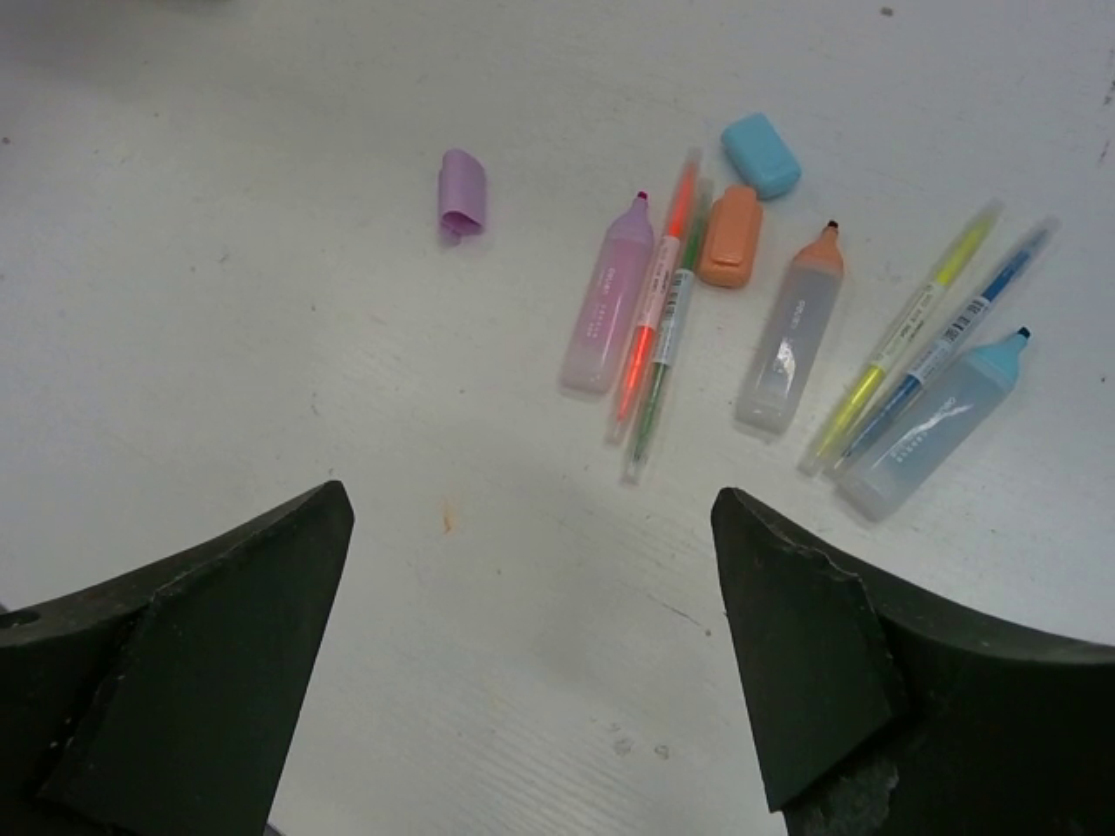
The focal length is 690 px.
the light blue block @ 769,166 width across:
2.4 centimetres
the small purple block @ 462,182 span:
4.3 centimetres
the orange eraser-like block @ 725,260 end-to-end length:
4.7 centimetres
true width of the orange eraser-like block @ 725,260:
2.3 centimetres
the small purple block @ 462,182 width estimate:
2.3 centimetres
